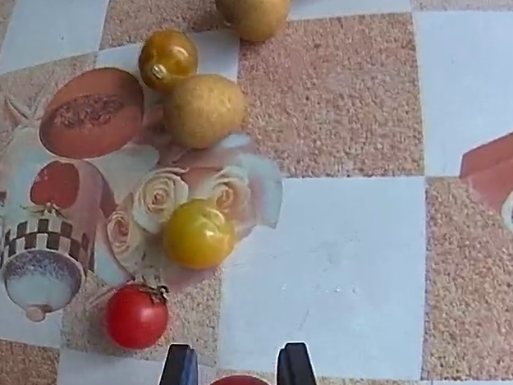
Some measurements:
1. If the image centre were the origin and the x-axis pointed left, would the red tomato located at column 139, row 309's x value be negative or positive?
Positive
2. If the screen darkens row by row starting at the top, which of the red tomato located at column 139, row 309 or the yellow tomato located at column 198, row 231 goes dark first?
The yellow tomato
3. Looking at this photo directly, which side of the picture is the red tomato located at column 139, row 309 on, left or right?
Left
4. Printing this photo line by line beginning at the top, would the red tomato located at column 139, row 309 start printing later than the yellow tomato located at column 198, row 231?
Yes
